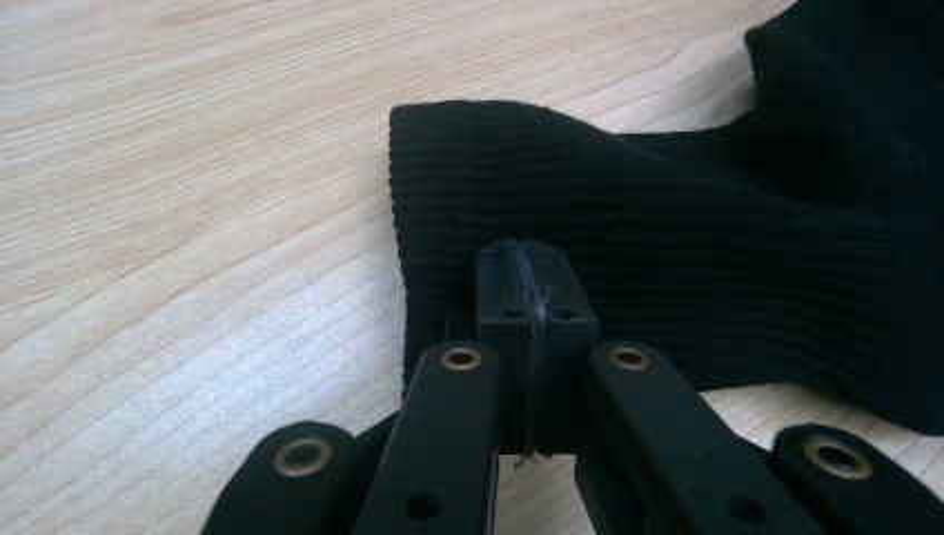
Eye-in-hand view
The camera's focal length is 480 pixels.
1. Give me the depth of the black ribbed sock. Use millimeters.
112 millimetres.
